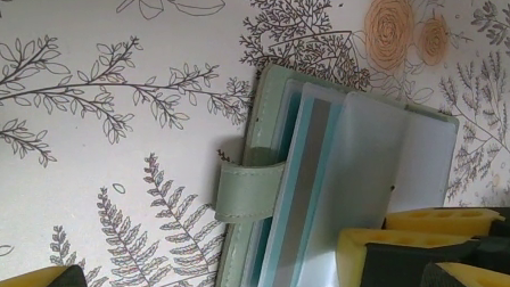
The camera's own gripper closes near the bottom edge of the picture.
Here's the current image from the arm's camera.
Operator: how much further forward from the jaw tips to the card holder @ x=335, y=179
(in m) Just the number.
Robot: 0.10
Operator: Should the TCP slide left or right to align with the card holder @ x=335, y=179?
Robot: right
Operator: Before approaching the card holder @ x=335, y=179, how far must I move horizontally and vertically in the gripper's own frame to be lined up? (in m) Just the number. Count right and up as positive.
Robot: (0.04, -0.04)
